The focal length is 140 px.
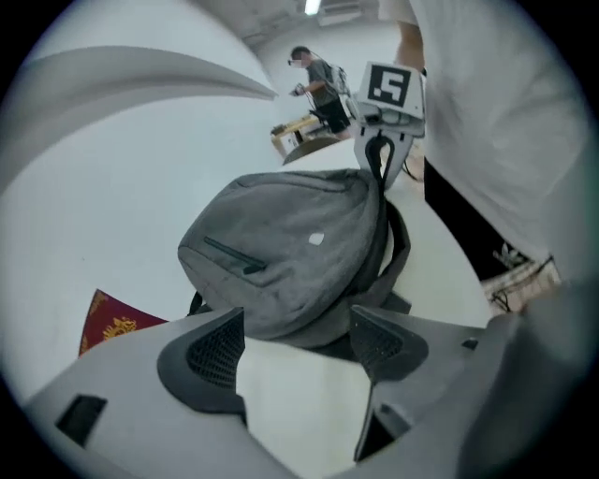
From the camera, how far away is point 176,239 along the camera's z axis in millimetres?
362

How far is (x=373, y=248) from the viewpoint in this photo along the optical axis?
0.144 meters

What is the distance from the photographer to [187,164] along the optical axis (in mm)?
444

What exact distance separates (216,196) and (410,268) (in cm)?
43.5

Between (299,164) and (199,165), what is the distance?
441mm

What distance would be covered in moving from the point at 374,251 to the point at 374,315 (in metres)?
0.093

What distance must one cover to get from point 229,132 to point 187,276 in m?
0.967

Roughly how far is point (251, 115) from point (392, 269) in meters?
1.764

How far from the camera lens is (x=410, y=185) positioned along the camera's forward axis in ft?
0.725

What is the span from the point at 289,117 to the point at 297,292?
3.979 meters

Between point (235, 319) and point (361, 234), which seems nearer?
point (235, 319)

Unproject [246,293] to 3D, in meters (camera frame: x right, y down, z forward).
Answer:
(-0.078, 0.080, 0.194)

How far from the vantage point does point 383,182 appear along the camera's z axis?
0.671 feet

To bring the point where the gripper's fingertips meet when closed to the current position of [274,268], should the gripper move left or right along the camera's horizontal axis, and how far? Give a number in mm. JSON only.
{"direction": "left", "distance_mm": 45}

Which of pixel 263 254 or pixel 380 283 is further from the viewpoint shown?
pixel 263 254

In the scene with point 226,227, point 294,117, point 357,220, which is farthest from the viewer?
point 294,117

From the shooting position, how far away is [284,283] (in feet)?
0.593

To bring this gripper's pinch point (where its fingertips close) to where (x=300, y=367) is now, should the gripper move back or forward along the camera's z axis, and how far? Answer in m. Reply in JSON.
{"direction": "forward", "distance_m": 0.031}

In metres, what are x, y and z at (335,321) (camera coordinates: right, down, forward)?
(0.036, 0.083, 0.128)

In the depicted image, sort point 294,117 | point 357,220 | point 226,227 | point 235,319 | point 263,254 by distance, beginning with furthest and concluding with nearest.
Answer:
point 294,117, point 226,227, point 263,254, point 357,220, point 235,319

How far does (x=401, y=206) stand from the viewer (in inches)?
8.10

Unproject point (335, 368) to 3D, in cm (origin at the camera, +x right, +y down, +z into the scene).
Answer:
(4.1, 14.7, 12.5)

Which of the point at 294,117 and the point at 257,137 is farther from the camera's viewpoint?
the point at 294,117

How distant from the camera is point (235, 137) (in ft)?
2.658

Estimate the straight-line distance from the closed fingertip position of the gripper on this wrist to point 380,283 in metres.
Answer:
0.073

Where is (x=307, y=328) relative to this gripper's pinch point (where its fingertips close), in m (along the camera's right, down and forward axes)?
(0.000, 0.037, 0.019)

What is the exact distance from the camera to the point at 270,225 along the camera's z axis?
0.249 meters
